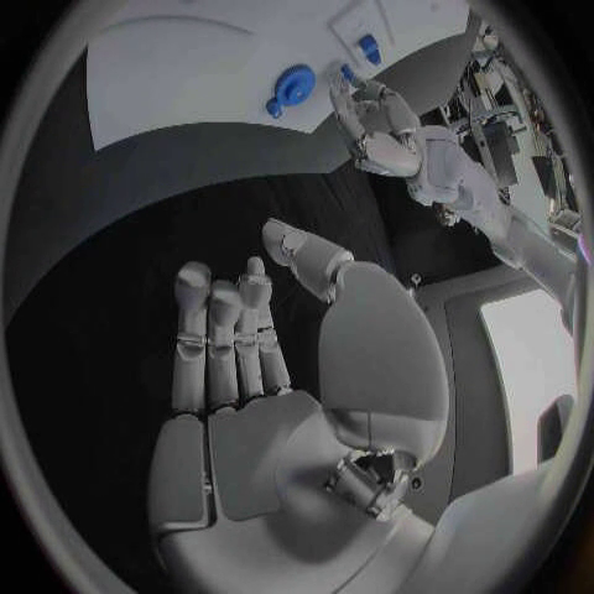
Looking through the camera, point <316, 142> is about 37.4 cm away.
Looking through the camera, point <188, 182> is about 24.4 cm away.
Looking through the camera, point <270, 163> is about 37.0 cm away.
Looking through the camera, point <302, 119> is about 24.9 cm away.
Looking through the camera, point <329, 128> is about 32.4 cm away.
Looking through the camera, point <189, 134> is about 15.4 cm away.
